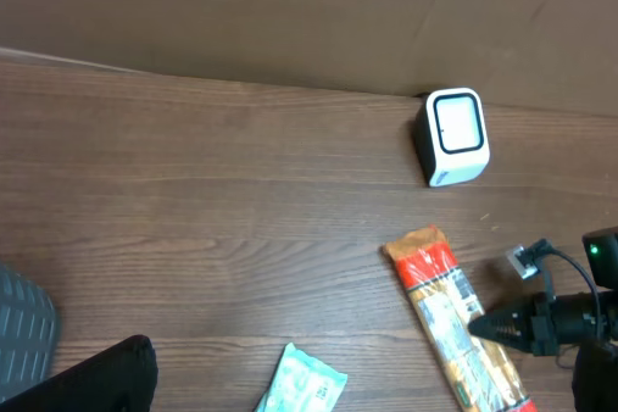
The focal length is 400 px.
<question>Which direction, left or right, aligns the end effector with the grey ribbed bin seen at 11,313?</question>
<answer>left</answer>
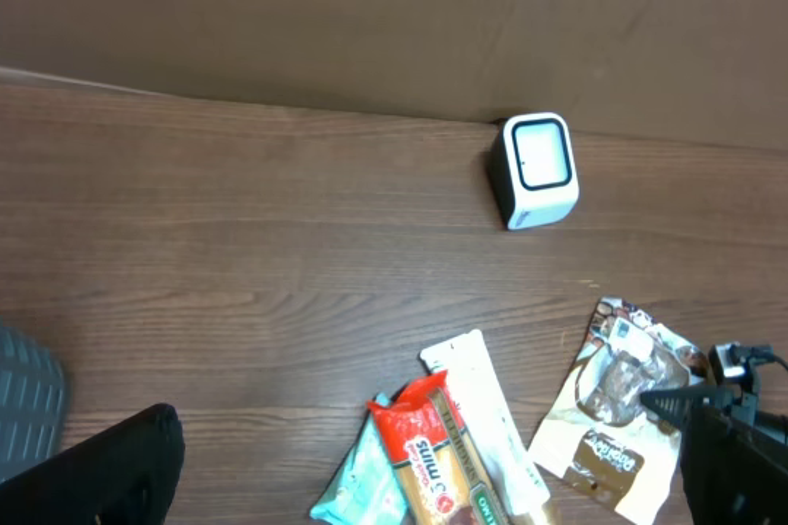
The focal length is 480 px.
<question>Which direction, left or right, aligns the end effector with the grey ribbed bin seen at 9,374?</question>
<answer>left</answer>
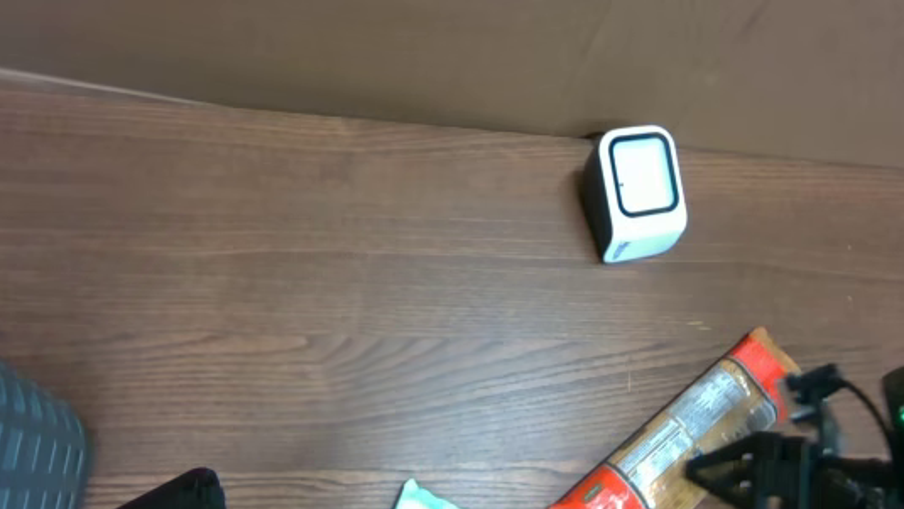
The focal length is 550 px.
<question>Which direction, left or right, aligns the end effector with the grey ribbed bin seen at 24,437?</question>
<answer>left</answer>
